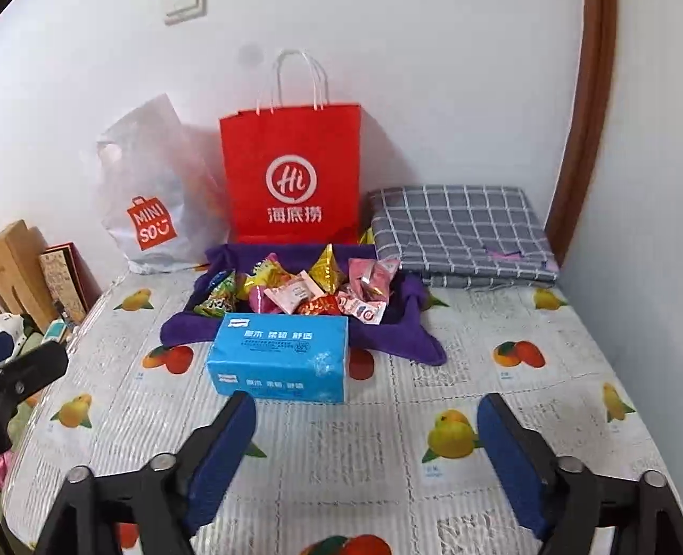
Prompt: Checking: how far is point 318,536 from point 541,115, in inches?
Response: 30.8 inches

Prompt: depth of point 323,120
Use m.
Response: 0.473 meters

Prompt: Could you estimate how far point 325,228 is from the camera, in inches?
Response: 22.7 inches

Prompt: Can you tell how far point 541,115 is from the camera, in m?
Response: 0.532 meters

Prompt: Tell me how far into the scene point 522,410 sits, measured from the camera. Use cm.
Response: 32.3 centimeters

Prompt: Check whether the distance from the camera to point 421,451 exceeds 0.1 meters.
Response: yes

